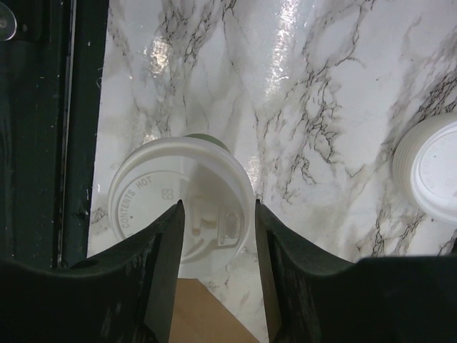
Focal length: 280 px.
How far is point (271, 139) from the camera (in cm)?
26.6
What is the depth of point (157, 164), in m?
0.145
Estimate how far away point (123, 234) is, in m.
0.164
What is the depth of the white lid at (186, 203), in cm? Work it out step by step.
Physical size ≈ 7.8 cm
Opposite edges: (123, 164), (245, 240)
Size in pixels = √((245 - 123)² + (240 - 164)²) = 144 px
Distance from the camera = focal length × physical size / size in pixels = 280 × 7.8 / 144 = 15.2 cm
